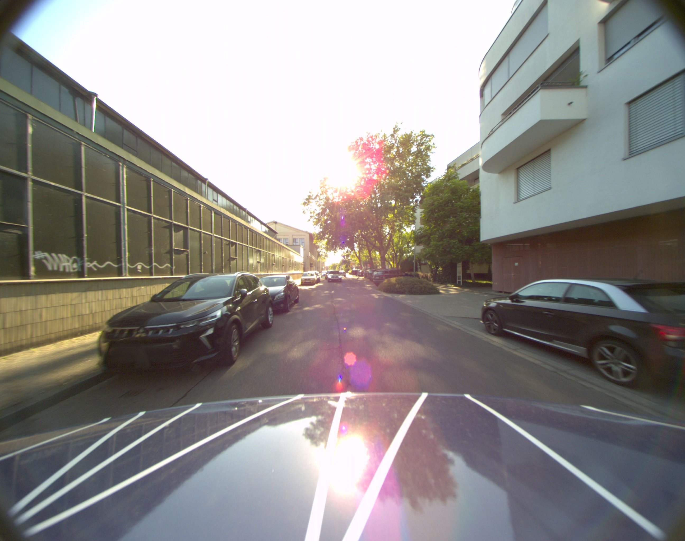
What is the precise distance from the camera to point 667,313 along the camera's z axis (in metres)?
3.11

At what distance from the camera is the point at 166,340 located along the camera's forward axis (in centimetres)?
331

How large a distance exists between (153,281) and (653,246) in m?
15.4

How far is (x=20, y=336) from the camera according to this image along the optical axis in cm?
427

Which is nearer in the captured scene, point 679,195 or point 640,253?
point 679,195

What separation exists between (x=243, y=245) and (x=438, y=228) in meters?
15.7

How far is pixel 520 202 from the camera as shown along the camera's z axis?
10804mm

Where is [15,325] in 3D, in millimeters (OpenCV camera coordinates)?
(-5709, 910, 4188)

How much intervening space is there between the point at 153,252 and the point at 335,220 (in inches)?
1013

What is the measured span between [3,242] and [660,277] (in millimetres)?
15496

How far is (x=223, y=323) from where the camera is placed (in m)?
4.29

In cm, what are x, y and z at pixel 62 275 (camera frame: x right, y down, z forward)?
(-587, 4, 502)

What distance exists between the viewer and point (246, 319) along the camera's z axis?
496 cm

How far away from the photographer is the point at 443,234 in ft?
61.7

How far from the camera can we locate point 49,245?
4731 mm

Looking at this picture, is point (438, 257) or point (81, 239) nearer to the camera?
point (81, 239)

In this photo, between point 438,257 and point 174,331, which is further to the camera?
point 438,257

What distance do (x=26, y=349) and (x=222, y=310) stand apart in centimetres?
370

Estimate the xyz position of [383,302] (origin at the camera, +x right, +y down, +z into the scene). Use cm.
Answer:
(208, 156, 1274)

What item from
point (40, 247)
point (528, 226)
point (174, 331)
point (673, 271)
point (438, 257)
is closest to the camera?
point (174, 331)

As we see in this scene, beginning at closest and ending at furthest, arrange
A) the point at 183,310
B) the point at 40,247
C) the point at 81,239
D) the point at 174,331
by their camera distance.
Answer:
the point at 174,331 → the point at 183,310 → the point at 40,247 → the point at 81,239

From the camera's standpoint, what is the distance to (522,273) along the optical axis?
1259 centimetres

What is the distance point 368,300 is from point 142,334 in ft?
36.8
